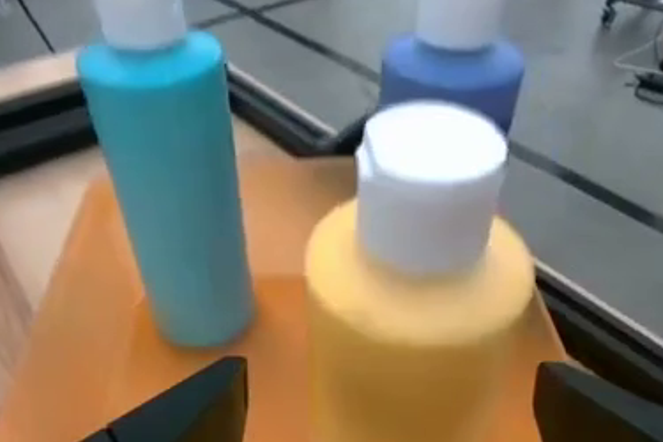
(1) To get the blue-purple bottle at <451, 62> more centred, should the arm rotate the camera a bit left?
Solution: no
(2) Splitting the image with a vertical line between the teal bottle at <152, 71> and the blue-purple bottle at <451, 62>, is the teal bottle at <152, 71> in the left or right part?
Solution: left
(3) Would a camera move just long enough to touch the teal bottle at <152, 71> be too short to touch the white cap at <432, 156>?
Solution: no
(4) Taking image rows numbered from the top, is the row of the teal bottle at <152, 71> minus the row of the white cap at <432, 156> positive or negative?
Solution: negative
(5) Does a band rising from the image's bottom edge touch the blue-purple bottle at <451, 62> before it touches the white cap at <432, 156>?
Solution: no
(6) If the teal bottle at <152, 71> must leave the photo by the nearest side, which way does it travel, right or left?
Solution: left
